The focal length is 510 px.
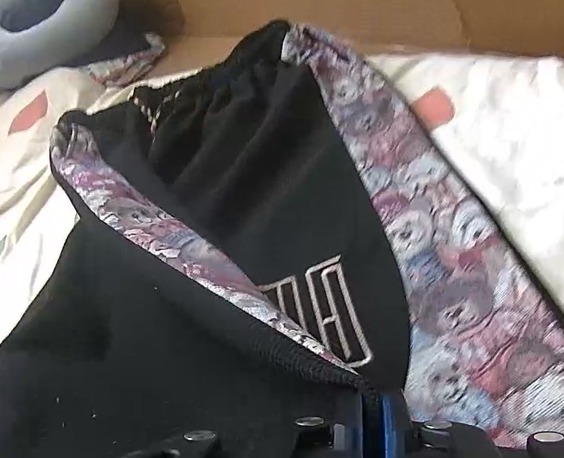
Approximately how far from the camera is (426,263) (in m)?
0.285

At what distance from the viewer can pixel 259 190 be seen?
0.385 metres

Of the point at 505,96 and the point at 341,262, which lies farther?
the point at 505,96

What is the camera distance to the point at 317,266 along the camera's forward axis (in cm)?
31.5

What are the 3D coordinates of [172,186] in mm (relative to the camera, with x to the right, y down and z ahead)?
(-94, -36, 430)

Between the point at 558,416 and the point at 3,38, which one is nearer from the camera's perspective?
the point at 558,416

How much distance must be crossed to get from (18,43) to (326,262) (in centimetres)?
68.3

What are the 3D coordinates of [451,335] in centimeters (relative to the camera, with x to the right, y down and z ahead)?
(8.5, 5.4, 24.6)

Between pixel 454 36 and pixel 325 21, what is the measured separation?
0.593 feet

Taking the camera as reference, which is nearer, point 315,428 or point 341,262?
point 315,428

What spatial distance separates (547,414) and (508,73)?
0.969ft

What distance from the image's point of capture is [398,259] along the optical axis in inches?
11.70

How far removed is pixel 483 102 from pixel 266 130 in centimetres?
17.5

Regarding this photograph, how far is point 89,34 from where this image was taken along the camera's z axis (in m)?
0.747

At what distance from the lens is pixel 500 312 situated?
23.9 centimetres

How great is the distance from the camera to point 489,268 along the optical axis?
0.259 metres

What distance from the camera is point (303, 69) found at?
453 millimetres
